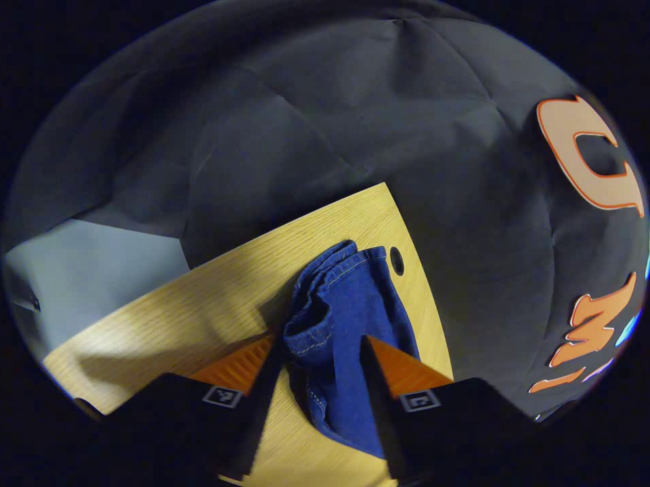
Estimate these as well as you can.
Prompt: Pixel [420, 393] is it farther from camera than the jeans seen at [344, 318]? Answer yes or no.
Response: no

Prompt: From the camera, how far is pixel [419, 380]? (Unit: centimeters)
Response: 6.9 cm

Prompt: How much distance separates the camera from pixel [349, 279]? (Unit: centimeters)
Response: 19.8 cm

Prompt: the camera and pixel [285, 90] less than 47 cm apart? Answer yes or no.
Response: yes

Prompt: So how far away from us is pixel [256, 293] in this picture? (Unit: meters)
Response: 0.130 m

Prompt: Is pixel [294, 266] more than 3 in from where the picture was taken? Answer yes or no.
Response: yes

